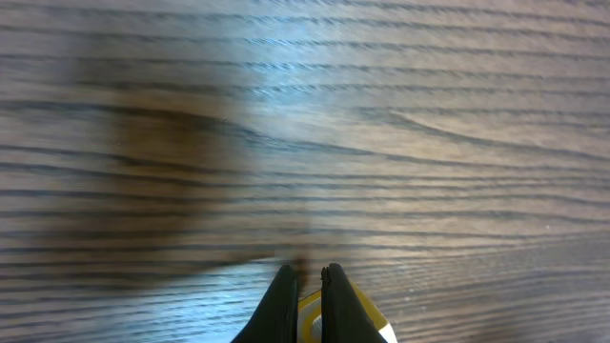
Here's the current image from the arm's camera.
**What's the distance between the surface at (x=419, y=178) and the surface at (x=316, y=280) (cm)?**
About 5.5 cm.

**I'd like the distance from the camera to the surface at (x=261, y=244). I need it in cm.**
Approximately 10.6 cm.

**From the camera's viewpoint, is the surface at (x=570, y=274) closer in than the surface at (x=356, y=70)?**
no

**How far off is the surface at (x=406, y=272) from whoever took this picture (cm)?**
12.7 cm.

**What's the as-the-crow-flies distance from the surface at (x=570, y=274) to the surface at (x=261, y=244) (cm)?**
Somewhere around 16.8 cm.

